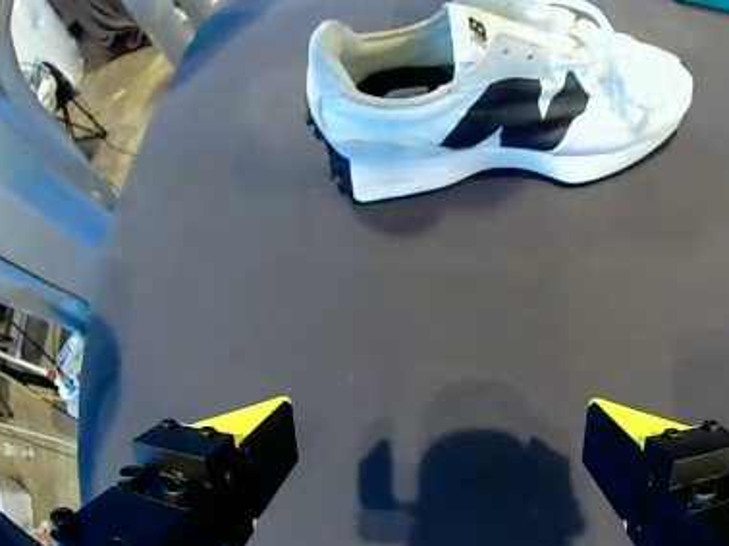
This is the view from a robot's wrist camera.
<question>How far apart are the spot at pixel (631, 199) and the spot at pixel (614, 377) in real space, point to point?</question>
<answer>About 5.1 inches</answer>
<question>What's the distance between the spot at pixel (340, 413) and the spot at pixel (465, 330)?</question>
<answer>About 3.8 inches</answer>
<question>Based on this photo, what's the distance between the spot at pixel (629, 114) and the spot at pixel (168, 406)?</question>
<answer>About 15.7 inches</answer>
